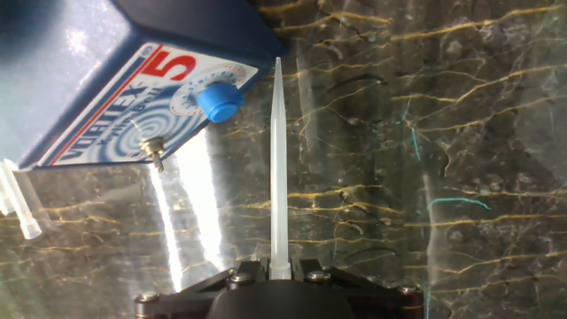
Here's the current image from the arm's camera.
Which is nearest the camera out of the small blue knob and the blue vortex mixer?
The blue vortex mixer
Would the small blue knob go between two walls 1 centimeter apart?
Nope
